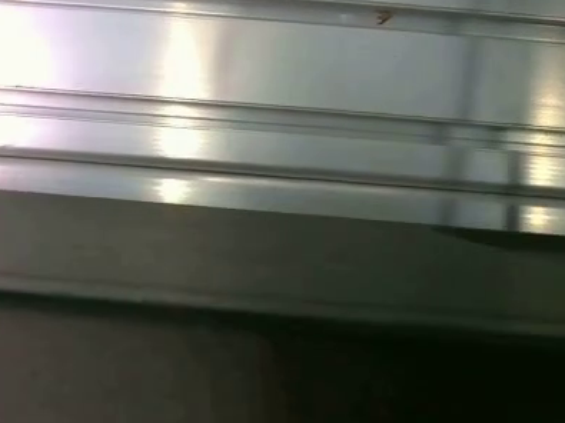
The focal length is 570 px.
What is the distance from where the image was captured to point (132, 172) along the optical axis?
0.719 ft

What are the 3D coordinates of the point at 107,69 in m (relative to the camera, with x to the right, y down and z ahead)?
(-0.064, -0.053, 0.214)

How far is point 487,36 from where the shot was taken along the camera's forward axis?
20.5 cm

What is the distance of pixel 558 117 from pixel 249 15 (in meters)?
0.122

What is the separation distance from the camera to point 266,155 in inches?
8.41

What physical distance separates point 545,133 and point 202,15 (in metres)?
0.136

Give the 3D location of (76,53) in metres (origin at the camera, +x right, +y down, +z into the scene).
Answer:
(-0.076, -0.059, 0.214)

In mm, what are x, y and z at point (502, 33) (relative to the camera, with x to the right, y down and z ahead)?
(82, -66, 204)

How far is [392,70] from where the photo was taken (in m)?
0.208

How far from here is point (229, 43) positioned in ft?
0.692

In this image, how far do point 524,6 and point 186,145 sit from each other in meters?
0.136

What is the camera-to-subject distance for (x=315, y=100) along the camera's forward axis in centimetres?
21.1

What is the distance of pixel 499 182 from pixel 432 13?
6.8cm

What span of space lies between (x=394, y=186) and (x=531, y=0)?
8.6 centimetres

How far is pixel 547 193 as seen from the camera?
209 millimetres

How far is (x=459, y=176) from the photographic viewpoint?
0.211 metres

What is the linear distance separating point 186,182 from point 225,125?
2.6 centimetres

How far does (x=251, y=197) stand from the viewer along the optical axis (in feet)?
0.715
